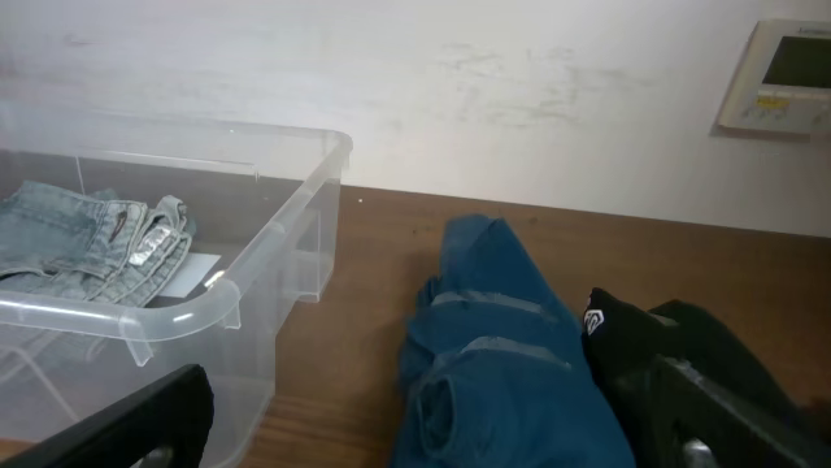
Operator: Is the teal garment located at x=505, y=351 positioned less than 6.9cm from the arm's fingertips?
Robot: no
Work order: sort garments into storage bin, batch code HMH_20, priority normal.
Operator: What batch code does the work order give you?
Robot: HMH_20
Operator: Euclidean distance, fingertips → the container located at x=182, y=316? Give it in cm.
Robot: roughly 12.3cm
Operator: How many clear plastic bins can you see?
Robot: There is one clear plastic bin.
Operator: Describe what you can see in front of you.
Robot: A clear plastic bin holding folded light-blue denim sits on a brown wooden surface beside a crumpled blue garment and a black one, with a white wall and a wall-mounted panel behind them.
